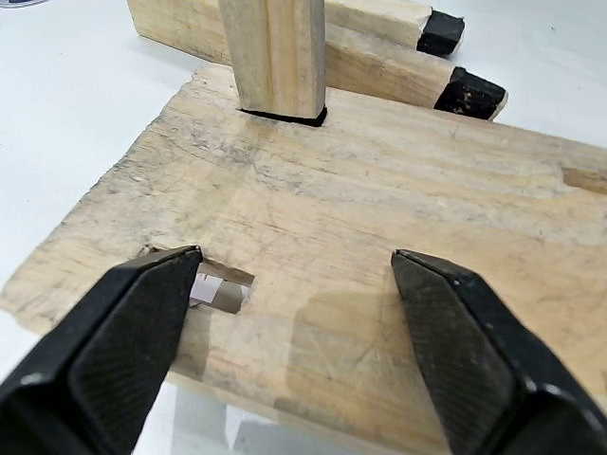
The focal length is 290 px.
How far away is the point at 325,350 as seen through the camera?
0.084 meters

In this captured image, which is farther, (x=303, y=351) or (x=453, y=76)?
(x=453, y=76)

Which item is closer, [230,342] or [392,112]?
[230,342]

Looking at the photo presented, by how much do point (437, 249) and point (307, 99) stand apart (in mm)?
88

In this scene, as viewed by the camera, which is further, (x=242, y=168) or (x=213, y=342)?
(x=242, y=168)

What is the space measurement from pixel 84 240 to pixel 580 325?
0.545 ft

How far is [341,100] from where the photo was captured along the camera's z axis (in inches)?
5.60

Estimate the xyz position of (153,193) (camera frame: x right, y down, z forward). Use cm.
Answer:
(-5.8, -1.9, 11.1)

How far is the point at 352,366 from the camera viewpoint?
0.270 ft

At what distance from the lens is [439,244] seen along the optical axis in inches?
4.15

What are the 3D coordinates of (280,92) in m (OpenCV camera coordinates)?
(-0.011, -0.069, 0.133)

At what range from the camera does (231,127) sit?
0.134 m

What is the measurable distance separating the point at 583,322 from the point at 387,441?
7.6cm

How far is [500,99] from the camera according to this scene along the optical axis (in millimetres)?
148

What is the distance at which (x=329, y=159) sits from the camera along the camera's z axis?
124mm

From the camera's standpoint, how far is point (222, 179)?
0.116m

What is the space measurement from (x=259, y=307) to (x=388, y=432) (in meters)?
0.048

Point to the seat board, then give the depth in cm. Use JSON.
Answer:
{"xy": [379, 218], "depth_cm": 11.0}
